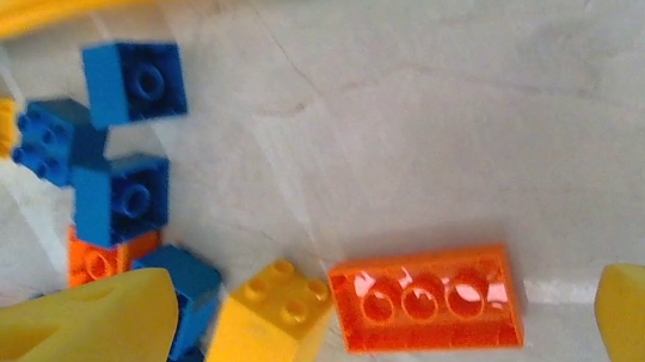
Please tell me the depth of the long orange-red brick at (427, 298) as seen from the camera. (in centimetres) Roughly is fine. 16 cm
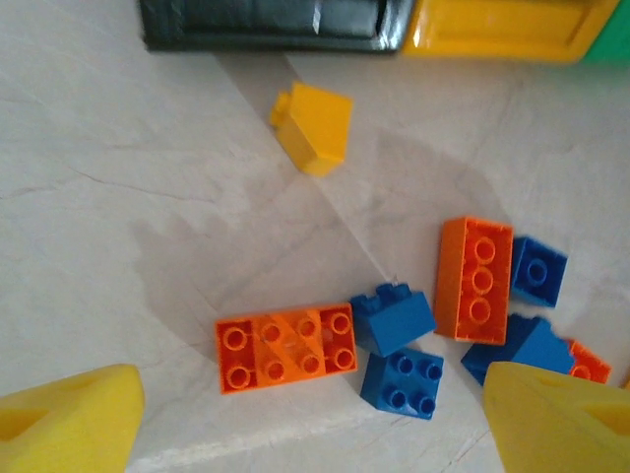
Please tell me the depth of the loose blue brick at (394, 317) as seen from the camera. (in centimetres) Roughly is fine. 18 cm
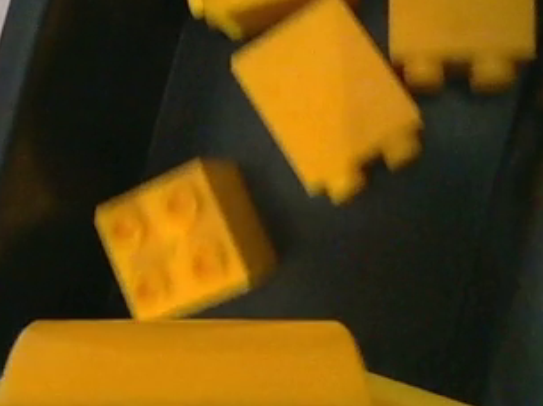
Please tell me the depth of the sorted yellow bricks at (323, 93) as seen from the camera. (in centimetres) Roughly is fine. 17 cm
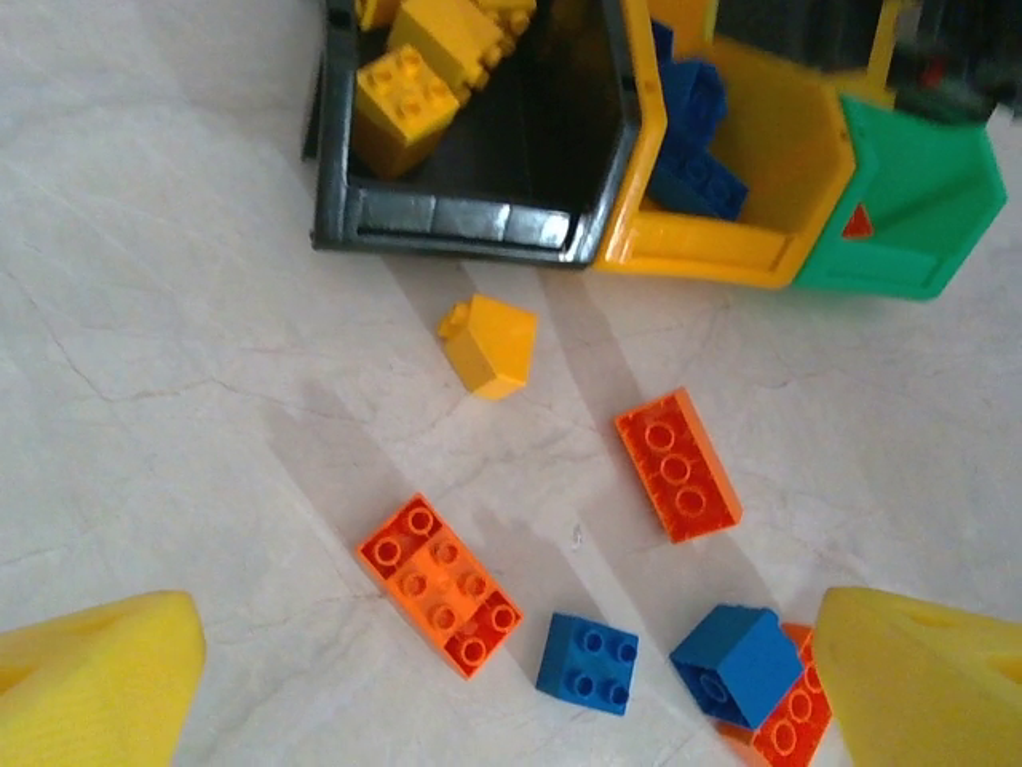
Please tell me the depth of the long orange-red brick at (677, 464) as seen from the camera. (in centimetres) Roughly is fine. 28 cm
